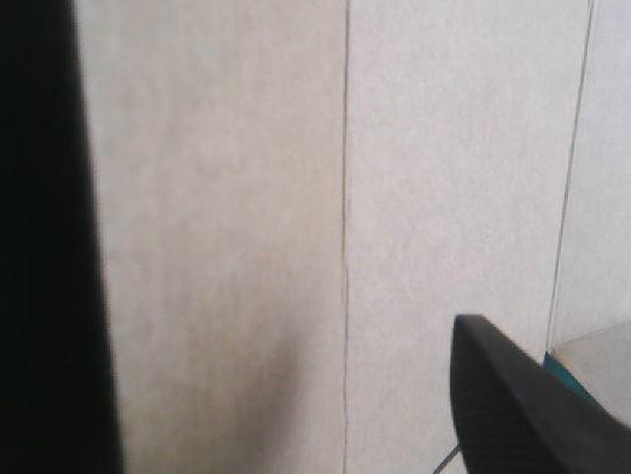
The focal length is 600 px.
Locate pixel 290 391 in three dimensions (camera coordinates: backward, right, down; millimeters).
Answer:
(-156, -6, 39)

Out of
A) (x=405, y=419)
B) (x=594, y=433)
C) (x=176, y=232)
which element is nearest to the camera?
(x=594, y=433)

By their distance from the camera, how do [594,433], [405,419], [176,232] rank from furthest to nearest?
[405,419], [176,232], [594,433]

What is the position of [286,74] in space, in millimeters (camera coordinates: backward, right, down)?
(-126, -6, -35)

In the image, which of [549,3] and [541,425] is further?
[549,3]

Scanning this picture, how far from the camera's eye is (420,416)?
227mm

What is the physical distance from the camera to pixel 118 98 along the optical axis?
97 millimetres

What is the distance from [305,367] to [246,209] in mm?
53

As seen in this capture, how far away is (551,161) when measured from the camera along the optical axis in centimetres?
26.5

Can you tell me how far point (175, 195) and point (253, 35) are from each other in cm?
3.5

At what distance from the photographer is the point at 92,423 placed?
0.272ft

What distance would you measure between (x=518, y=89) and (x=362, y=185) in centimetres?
9.6

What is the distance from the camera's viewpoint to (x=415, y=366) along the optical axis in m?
0.21

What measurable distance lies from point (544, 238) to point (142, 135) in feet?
0.75

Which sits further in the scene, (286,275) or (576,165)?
(576,165)

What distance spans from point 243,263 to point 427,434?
140 millimetres

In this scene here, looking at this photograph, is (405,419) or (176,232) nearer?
(176,232)

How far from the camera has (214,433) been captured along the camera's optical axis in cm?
13.2

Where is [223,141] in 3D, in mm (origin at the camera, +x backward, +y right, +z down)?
(-118, -18, -19)

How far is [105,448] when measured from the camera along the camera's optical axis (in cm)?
7.7

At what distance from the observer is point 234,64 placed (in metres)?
0.12

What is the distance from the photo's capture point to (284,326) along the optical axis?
0.483 ft

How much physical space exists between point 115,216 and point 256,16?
4.8 cm
